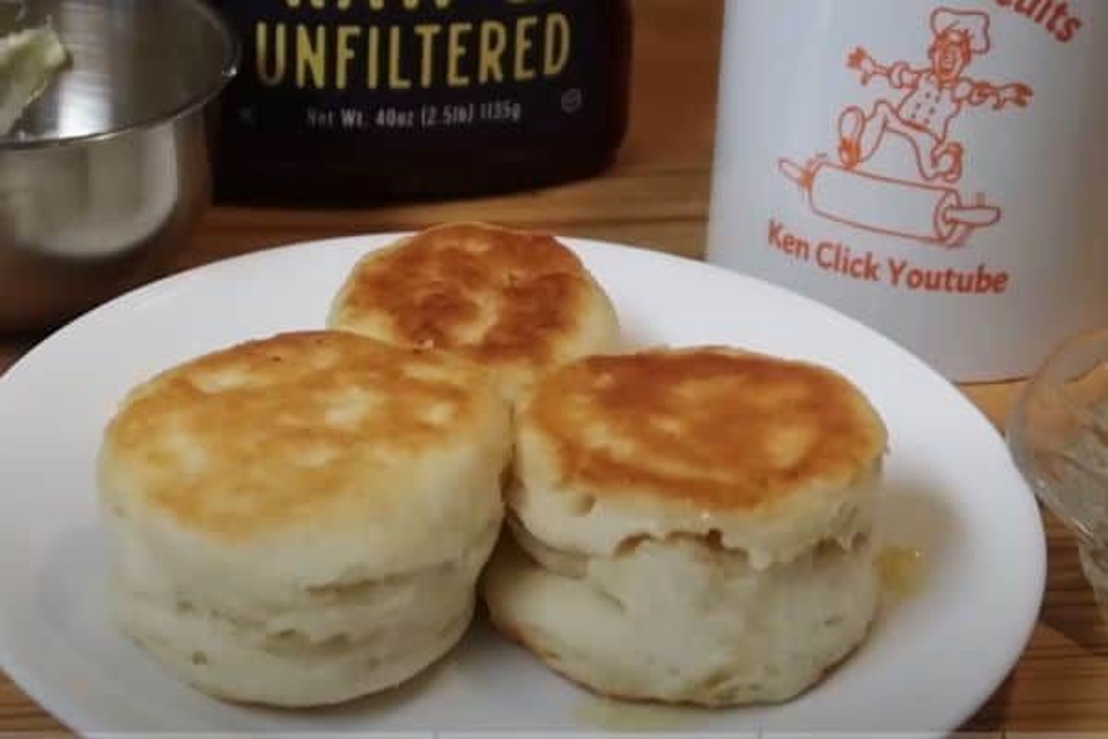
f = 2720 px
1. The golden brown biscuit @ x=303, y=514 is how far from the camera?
45.6 centimetres, roughly.
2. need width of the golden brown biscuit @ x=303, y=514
It's about 7.2 centimetres across.
